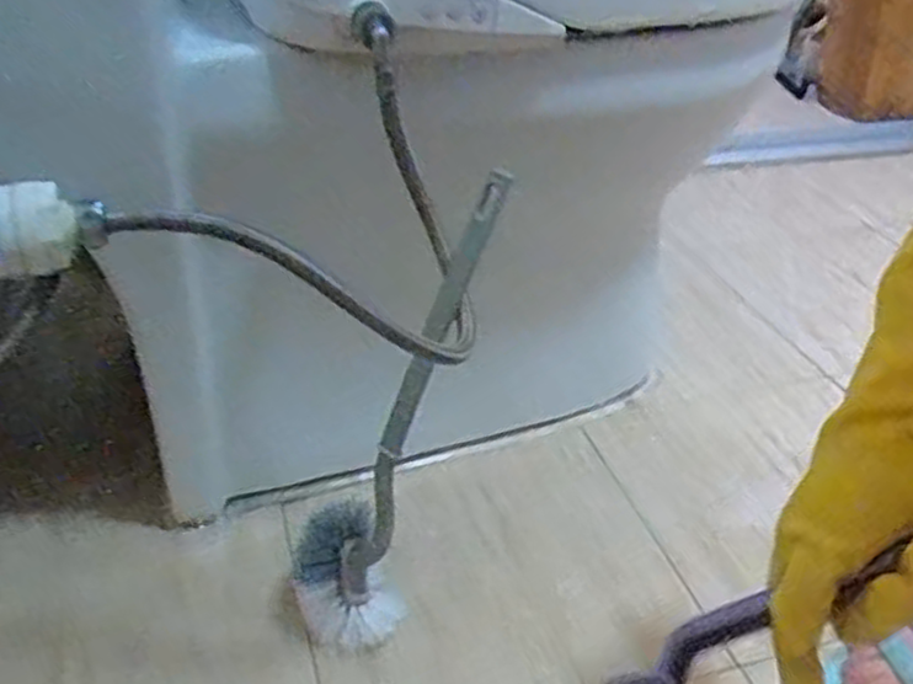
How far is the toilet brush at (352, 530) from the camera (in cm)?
60.9
